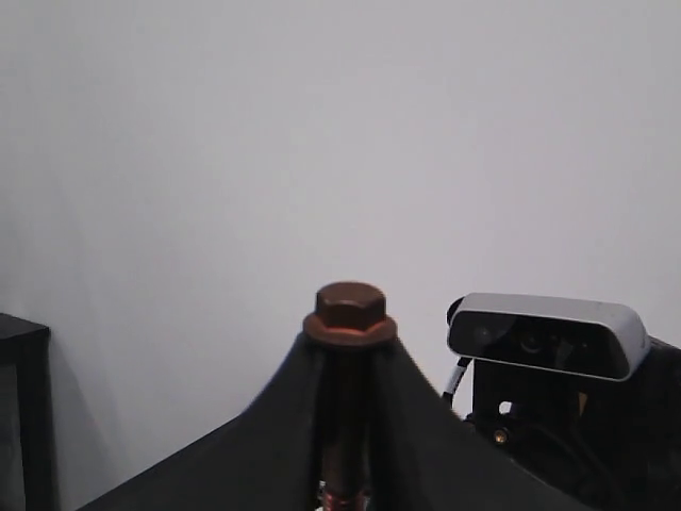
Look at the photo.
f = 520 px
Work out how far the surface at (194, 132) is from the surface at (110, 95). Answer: 0.239 m.
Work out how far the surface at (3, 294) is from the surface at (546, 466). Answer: 1.588 m.
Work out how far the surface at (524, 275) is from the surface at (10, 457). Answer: 1.492 m.
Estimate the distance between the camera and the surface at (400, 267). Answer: 0.784 m.
